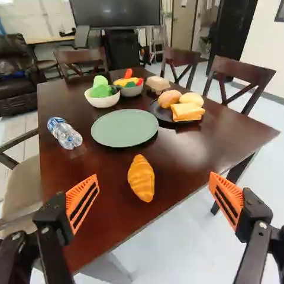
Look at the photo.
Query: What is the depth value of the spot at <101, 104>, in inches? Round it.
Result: 27 inches.
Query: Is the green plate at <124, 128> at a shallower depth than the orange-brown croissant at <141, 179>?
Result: No.
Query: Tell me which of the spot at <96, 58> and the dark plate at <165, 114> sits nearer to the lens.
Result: The dark plate at <165, 114>.
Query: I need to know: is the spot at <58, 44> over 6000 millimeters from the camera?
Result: No.
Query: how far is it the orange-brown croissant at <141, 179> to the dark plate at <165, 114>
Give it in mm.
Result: 379 millimeters.
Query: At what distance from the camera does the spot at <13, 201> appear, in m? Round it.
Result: 0.66 meters.
